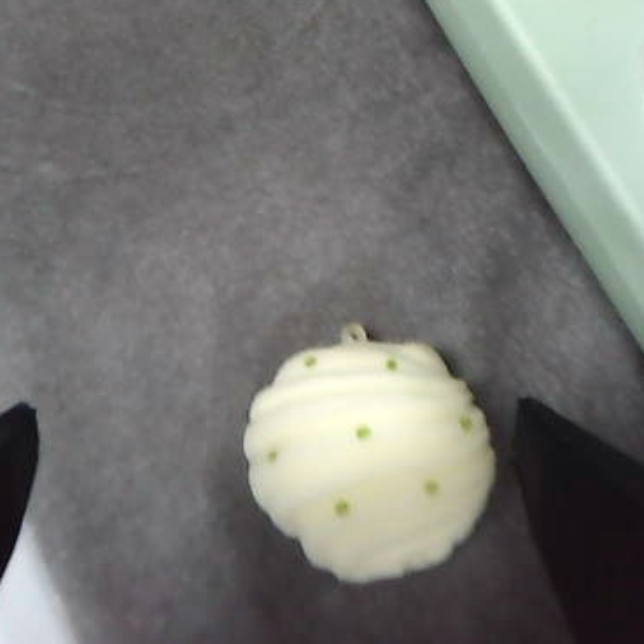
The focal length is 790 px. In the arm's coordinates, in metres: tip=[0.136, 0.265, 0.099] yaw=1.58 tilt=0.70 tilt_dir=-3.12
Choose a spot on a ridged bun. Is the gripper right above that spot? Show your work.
Ridged bun: pixel (371, 455)
Spot straight below the gripper: (280, 451)
Offset right in the image: about 0.019 m
Offset up in the image: about 0.000 m
Image right, in the arm's axes = (cos(yaw), sin(yaw)) = (cos(1.58), sin(1.58)) = (-0.009, 1.000)
Image up, in the arm's axes = (-sin(yaw), cos(yaw)) = (-1.000, -0.009)
Move = offset right * image right + offset up * image up = 0.019 * (-0.009, 1.000) + 0.000 * (-1.000, -0.009) = (0.000, 0.019) m
Target = tip + move = (0.136, 0.265) + (0.000, 0.019) = (0.136, 0.284) m
Distance to move = sqrt(0.000^2 + 0.019^2) = 0.019 m
Lined up (within 0.02 m)? 0.019 < 0.02, so yes
